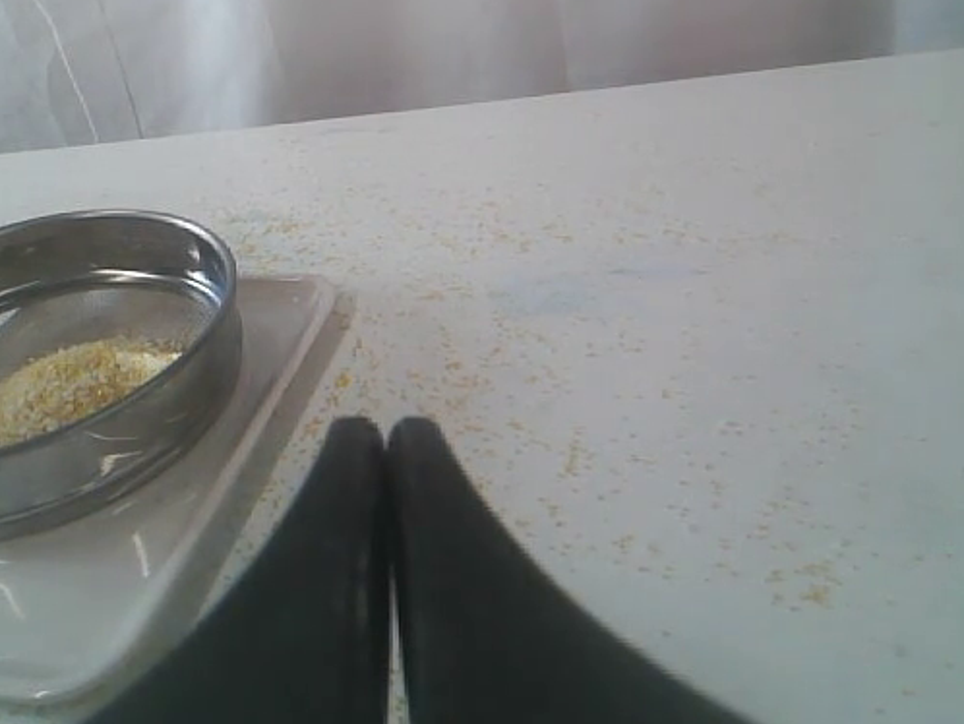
How far must you still advance to be level with the white tray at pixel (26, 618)?
A. 27.2 centimetres B. 12.4 centimetres C. 18.4 centimetres
Answer: C
I need to line up with the white tray. How far sideways?
A. right: 12.4 centimetres B. left: 12.4 centimetres
Answer: B
